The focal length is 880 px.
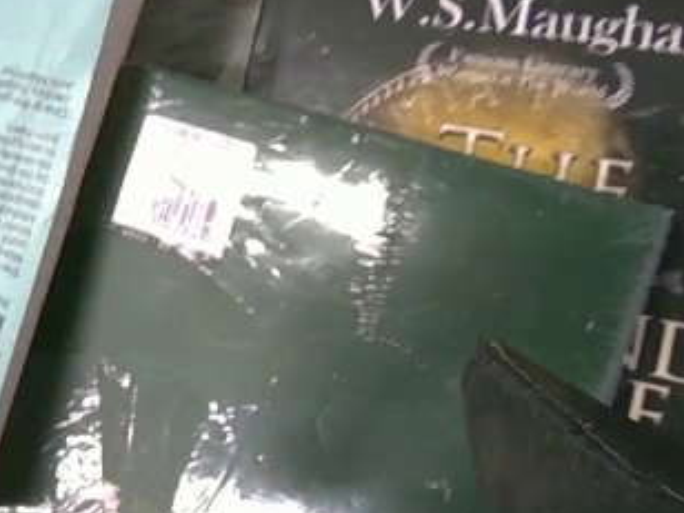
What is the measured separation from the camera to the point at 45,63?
229mm

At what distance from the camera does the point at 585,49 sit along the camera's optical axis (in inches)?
9.09

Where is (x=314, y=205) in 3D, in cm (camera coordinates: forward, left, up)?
(22.7, 0.8, 1.3)

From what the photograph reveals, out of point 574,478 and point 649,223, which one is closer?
point 574,478

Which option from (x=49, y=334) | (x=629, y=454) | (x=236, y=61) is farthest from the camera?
(x=236, y=61)

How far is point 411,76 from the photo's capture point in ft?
0.787

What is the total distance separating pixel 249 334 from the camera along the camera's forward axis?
227mm

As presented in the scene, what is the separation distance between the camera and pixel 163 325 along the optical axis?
233mm

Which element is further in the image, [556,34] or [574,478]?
[556,34]

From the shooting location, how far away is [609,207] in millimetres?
217

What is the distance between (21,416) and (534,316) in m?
0.141

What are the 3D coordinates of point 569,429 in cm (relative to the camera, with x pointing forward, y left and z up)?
(10.5, -2.6, -2.0)

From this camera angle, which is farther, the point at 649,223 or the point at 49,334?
the point at 49,334

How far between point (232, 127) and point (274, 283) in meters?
0.044

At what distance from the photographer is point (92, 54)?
0.228 metres

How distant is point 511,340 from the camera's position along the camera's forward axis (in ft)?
0.705

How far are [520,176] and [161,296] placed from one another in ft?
0.323

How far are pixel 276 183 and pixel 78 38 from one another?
6.6 centimetres

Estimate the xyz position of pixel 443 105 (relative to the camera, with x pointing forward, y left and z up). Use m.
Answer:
(0.237, -0.026, 0.040)

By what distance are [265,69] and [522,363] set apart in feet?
0.479

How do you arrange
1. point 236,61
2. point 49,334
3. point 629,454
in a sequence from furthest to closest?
point 236,61 → point 49,334 → point 629,454

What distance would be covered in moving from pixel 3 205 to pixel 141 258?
40 millimetres

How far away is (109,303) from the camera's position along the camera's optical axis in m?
0.237
